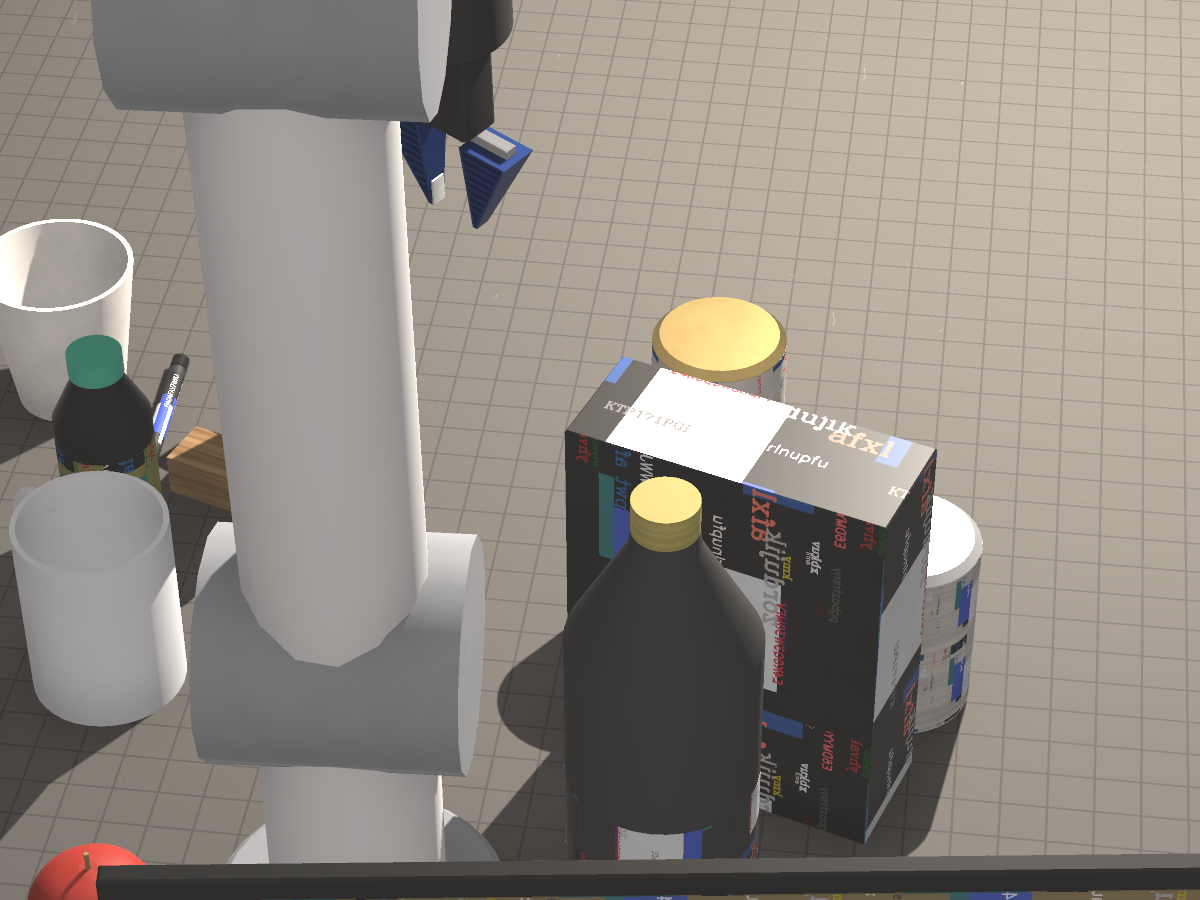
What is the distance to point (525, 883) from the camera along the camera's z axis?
101.8 centimetres

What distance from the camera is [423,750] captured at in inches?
55.53

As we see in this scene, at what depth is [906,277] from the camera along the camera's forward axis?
1.987m

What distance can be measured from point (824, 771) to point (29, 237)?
59.4 centimetres

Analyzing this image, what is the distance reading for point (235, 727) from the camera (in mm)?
1408

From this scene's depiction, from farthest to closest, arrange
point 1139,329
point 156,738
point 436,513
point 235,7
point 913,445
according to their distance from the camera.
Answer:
point 1139,329
point 436,513
point 156,738
point 913,445
point 235,7

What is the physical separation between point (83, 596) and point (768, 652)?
13.73 inches

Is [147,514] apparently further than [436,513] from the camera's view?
No

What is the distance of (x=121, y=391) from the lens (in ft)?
5.628

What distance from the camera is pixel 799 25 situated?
7.246 feet

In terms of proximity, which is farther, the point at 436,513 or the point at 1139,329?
the point at 1139,329

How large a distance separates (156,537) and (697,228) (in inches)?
19.02

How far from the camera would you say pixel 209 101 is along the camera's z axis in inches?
46.61

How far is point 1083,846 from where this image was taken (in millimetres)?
1621

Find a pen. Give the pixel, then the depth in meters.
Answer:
(169, 398), 1.883 meters

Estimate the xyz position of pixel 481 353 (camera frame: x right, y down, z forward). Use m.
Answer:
(-0.071, -0.058, 1.931)

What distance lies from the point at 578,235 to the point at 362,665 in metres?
0.674

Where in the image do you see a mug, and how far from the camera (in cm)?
[102, 616], 164.1 cm

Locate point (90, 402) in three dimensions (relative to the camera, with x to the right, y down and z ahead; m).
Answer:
(-0.270, -0.025, 1.710)
